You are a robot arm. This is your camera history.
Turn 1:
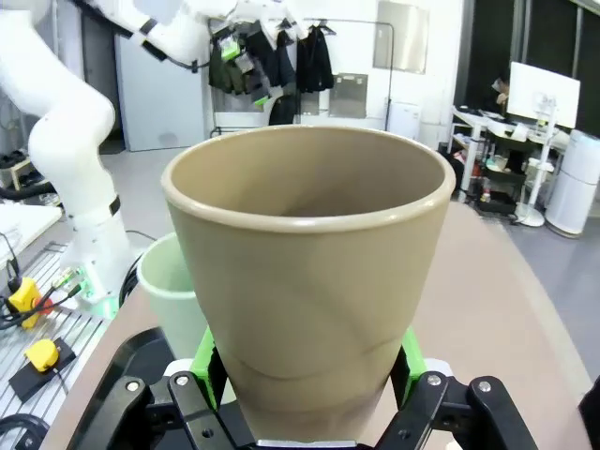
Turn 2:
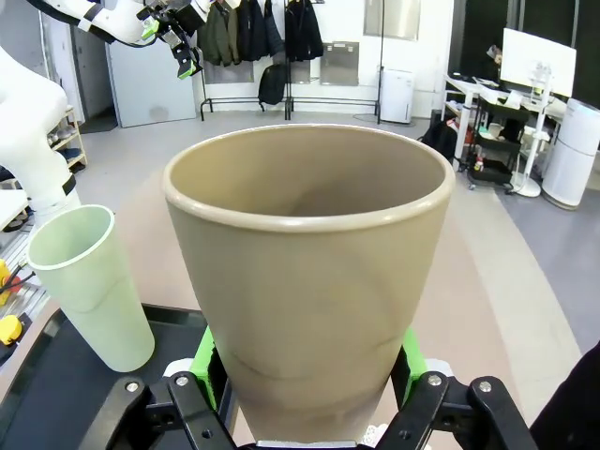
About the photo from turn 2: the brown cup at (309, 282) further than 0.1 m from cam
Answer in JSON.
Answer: {"estimate": false}
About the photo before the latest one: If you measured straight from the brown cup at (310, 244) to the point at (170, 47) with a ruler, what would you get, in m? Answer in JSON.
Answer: {"estimate_m": 0.70}
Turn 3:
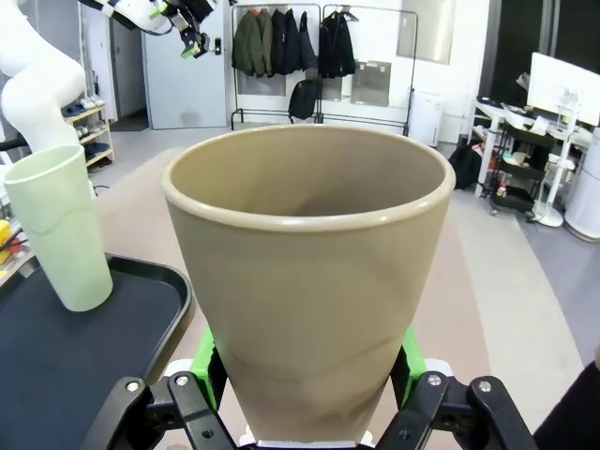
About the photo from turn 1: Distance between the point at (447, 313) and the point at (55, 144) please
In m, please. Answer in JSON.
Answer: {"estimate_m": 0.61}
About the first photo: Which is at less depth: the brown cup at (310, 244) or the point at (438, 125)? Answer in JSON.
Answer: {"estimate": "brown cup at (310, 244)"}
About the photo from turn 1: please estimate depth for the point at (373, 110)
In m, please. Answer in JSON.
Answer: {"estimate_m": 3.64}
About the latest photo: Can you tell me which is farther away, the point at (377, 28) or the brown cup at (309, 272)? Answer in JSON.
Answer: {"estimate": "point at (377, 28)"}
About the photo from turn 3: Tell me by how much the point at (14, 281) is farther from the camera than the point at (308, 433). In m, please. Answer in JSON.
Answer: {"estimate_m": 0.21}
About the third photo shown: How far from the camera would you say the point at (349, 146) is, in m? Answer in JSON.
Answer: {"estimate_m": 0.12}
